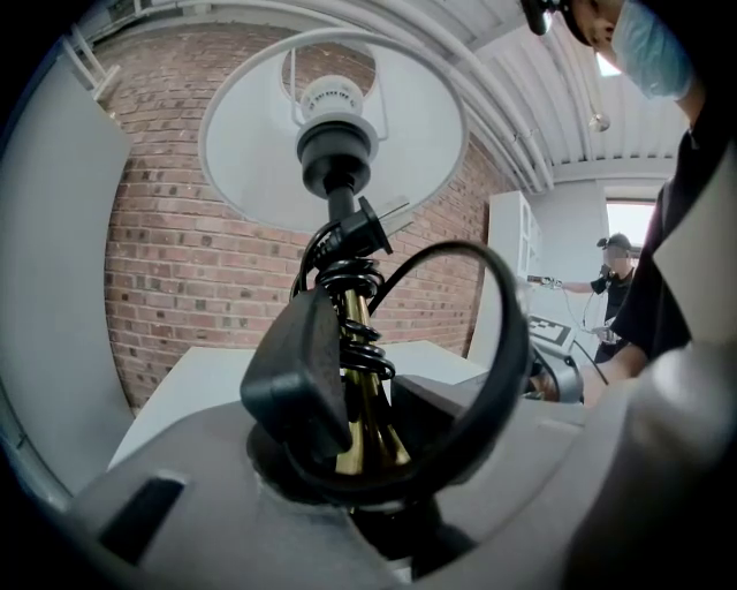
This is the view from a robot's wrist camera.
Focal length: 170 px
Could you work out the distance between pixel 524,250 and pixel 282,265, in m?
1.640 m
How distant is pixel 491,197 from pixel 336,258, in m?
1.697 m
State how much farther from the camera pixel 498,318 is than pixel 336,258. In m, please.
1.012 m
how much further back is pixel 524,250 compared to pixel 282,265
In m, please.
0.449 m
